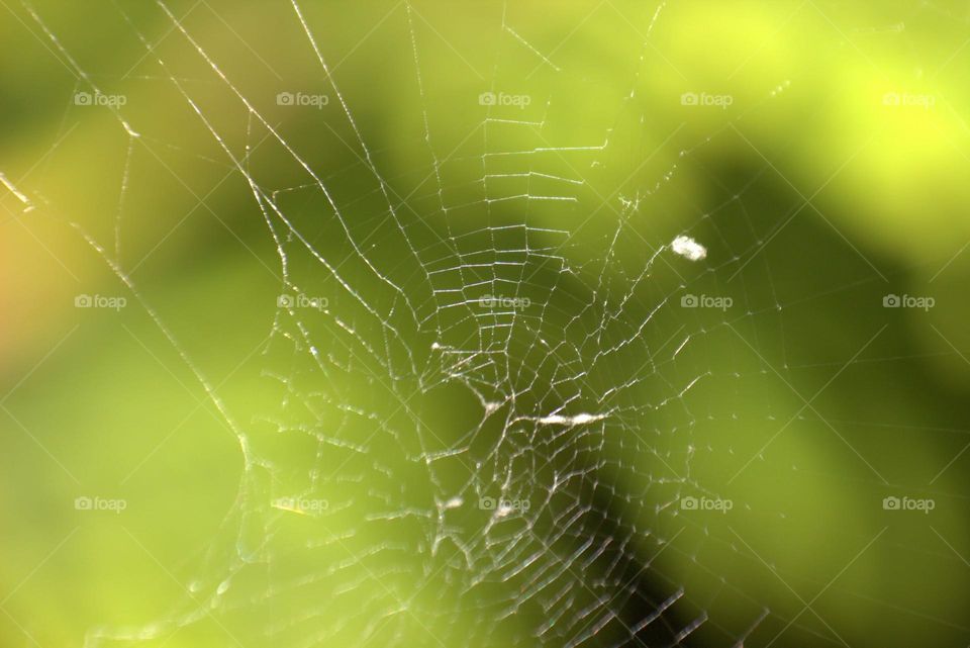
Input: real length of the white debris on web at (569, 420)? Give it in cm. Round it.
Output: 1
